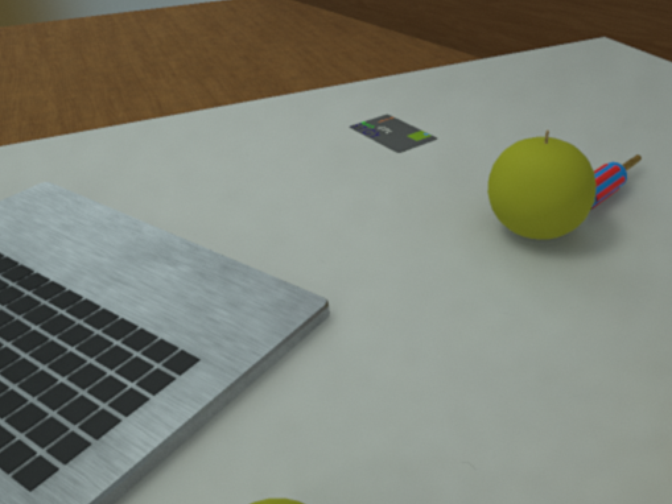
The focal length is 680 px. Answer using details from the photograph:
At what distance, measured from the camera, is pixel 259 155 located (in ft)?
2.259

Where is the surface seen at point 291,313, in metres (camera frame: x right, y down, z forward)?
(-0.029, 0.040, 0.457)

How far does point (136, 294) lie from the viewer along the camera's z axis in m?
0.486

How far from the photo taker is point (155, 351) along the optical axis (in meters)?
0.434

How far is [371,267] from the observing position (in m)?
0.516

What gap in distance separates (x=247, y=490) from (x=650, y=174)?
1.517 feet

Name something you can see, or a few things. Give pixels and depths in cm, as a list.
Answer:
- laptop (42,364): 43.3 cm
- card (394,133): 71.3 cm

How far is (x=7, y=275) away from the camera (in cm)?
51.4

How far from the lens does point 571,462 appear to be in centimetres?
35.6

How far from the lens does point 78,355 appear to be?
43.6cm

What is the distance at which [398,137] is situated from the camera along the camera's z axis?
70.4 centimetres

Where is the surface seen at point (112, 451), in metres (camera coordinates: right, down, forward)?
(-0.115, 0.104, 0.372)

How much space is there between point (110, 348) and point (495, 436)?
239mm
